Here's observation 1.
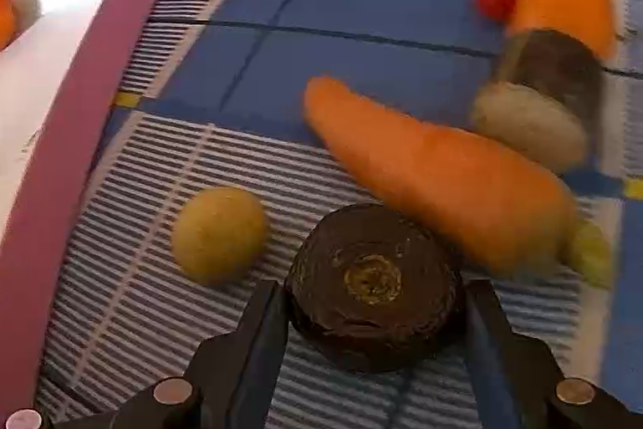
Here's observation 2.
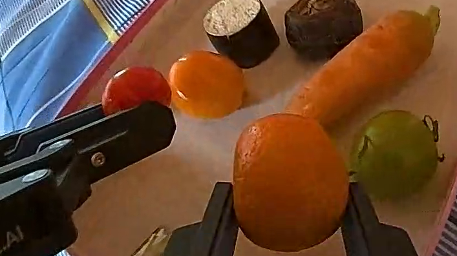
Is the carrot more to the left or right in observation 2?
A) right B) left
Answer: A)
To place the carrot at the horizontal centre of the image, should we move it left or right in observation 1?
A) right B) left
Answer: B)
